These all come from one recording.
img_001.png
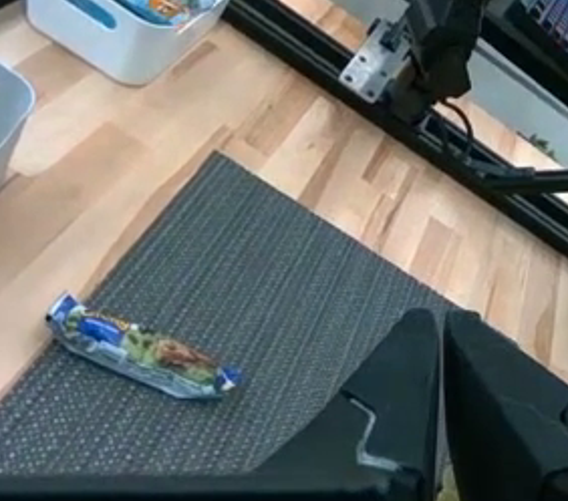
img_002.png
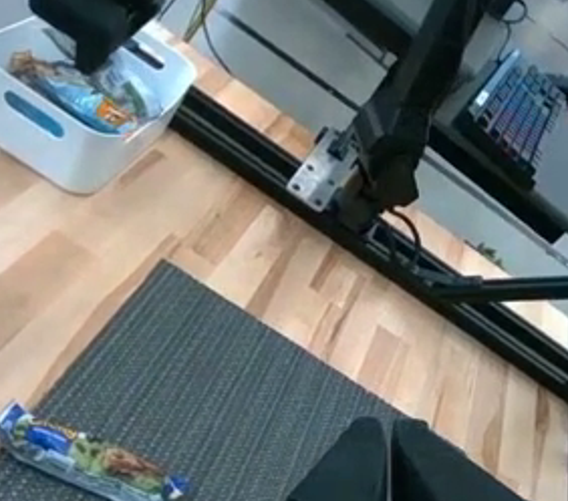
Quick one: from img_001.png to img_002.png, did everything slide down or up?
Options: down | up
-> down
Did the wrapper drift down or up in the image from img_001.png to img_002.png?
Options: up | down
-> down
